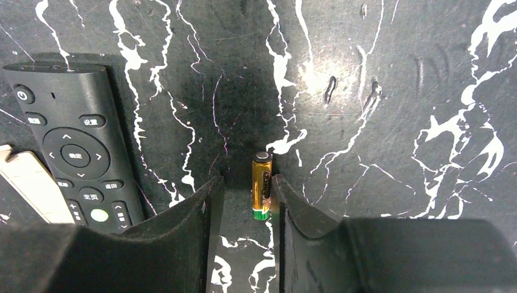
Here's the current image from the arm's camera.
Estimate the straight-line distance from the gripper tips to the remote control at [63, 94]. Use inches. 3.7 in
What side-to-side motion aligns the claw with the gold battery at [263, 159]? Use inches. right: 0.4 in
